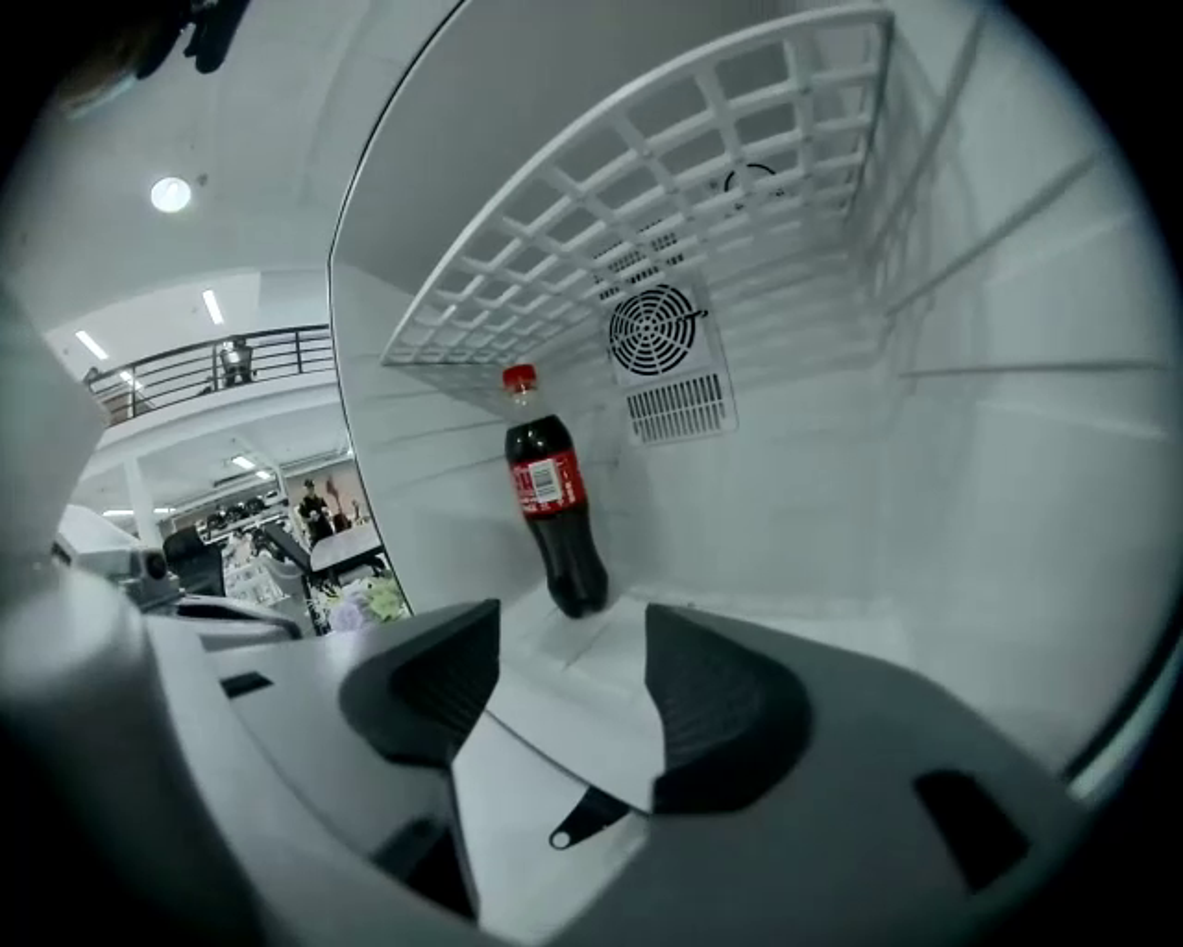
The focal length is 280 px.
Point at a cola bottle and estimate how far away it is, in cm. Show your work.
Pixel: (555, 516)
Endpoints: (518, 499), (582, 481)
Size in the image = sqrt((582 - 518)^2 + (499 - 481)^2) = 66 px
Real size: about 5.7 cm
Depth = focal length * real size / size in the image = 280 * 5.7 / 66 = 24.2 cm
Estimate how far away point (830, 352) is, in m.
0.154
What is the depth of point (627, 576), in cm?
32.1
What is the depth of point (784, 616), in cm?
18.9
